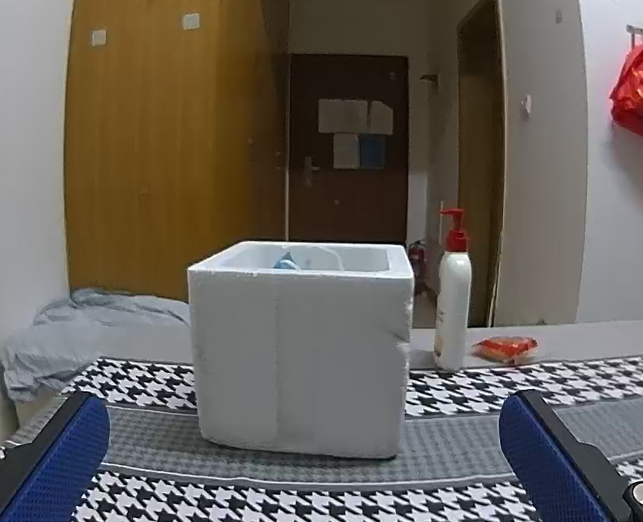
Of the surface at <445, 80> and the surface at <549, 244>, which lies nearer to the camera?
the surface at <549, 244>

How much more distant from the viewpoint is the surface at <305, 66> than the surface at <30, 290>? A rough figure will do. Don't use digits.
eight feet

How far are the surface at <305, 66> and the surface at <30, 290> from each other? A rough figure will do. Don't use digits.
ten feet

